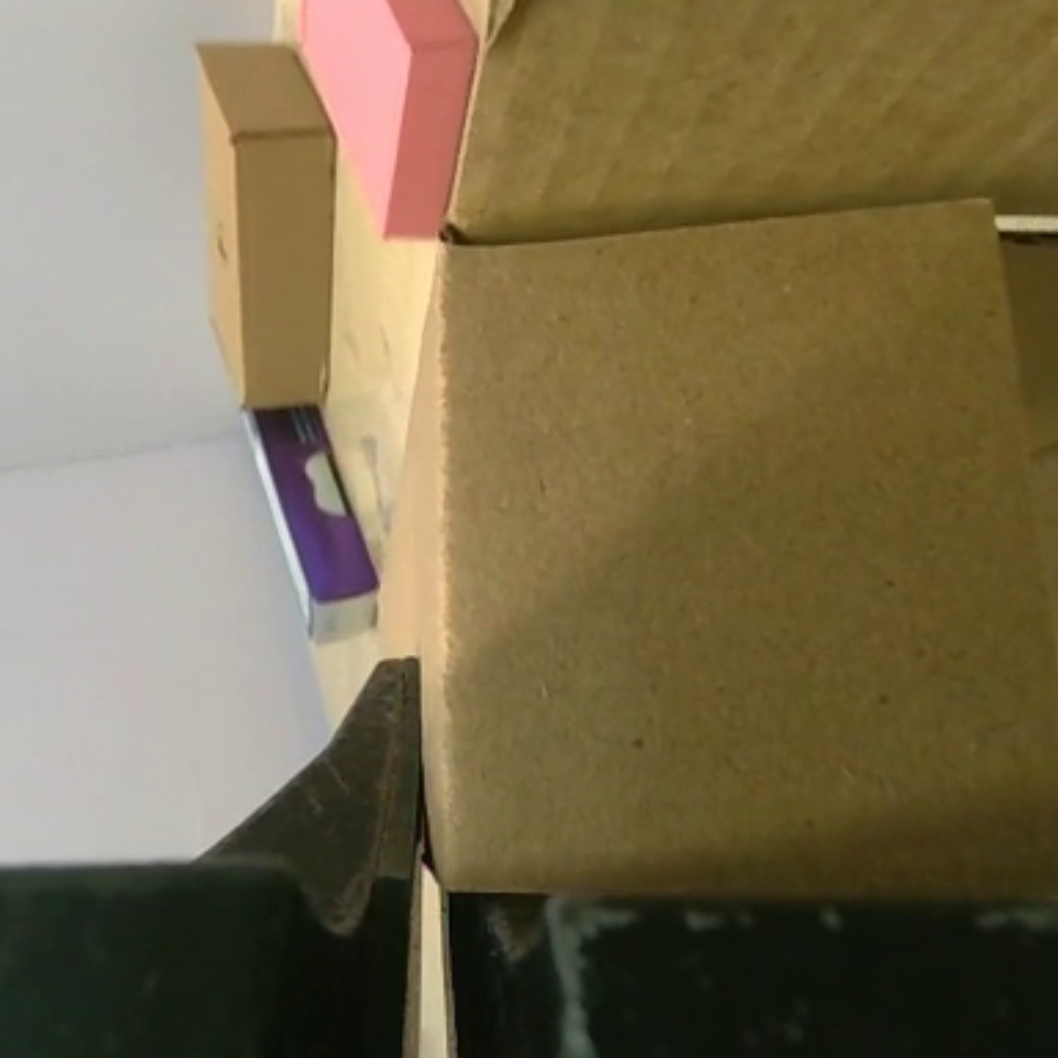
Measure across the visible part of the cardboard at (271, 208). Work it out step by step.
Physical size ≈ 19.7 cm
Edges: (264, 45), (280, 406)
Size in pixels = √((280 - 264)² + (406 - 45)²) = 361 px
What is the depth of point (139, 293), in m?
0.80
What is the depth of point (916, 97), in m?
0.07
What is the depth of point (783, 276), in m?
0.07
